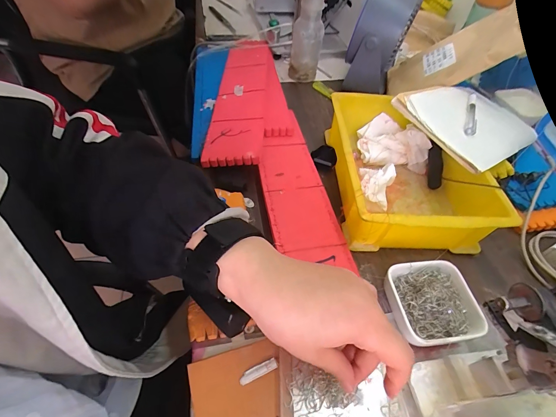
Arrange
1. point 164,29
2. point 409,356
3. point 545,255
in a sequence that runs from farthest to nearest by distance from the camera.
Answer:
point 164,29, point 545,255, point 409,356

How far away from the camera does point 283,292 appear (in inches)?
8.09

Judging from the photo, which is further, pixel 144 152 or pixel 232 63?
pixel 232 63

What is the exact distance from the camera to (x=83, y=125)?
25.5 cm

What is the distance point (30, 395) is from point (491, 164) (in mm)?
490

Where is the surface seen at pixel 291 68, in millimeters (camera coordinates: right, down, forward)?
(27, -283, 598)

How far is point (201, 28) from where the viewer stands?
2.353ft

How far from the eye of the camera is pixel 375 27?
48.1cm

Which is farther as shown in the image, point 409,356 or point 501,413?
point 501,413

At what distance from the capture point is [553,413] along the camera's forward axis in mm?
246

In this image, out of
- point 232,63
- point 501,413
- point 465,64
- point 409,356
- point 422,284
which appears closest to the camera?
point 409,356

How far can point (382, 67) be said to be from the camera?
1.773 feet

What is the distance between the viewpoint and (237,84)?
0.51 m

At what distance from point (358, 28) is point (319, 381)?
51.7 centimetres

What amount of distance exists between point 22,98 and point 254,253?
0.20 metres

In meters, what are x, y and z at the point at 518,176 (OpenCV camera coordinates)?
(0.333, -0.044, 0.410)

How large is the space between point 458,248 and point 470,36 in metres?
0.38

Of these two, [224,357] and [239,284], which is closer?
[239,284]

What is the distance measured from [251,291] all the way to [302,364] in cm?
11.4

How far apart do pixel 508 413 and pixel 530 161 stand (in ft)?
1.17

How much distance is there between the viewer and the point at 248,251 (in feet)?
0.72

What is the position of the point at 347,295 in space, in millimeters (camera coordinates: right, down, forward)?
(48, 60, 205)

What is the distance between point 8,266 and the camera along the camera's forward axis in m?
0.17
